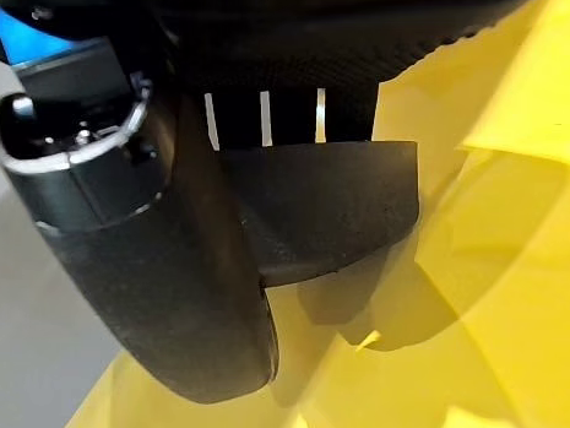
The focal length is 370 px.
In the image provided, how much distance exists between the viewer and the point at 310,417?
116 mm

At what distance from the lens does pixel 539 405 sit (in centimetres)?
8.2

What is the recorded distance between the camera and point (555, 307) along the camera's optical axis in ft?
0.301

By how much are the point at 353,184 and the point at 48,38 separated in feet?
0.209

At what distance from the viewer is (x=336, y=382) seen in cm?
11.7

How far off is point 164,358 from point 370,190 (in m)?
0.060

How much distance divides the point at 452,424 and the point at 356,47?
0.088 metres

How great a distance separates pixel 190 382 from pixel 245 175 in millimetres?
47

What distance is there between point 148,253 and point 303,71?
1.56 inches

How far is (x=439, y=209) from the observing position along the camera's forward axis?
12.9 centimetres

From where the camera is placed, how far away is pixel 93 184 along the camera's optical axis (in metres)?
0.052

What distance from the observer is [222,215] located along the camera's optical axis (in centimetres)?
6.7

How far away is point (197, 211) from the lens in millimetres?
61

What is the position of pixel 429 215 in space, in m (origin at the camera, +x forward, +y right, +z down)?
(0.130, 0.049, 0.000)

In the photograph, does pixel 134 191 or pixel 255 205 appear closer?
pixel 134 191

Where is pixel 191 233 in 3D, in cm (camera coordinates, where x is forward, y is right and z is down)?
(6.1, -1.6, 0.3)

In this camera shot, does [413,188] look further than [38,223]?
Yes

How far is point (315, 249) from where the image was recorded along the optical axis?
85 mm

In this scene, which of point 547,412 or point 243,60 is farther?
point 547,412

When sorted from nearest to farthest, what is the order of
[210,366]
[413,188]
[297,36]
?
[297,36]
[210,366]
[413,188]

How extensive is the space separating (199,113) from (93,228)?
0.086 ft

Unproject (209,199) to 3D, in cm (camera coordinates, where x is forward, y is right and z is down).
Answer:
(6.3, -1.3, -0.3)

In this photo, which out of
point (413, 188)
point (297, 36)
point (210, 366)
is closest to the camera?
point (297, 36)
